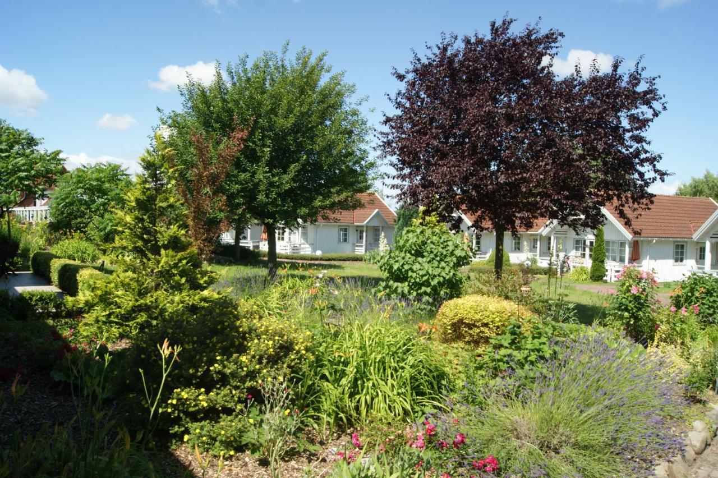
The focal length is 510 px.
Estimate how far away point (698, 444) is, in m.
4.98
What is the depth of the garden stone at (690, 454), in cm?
467.6
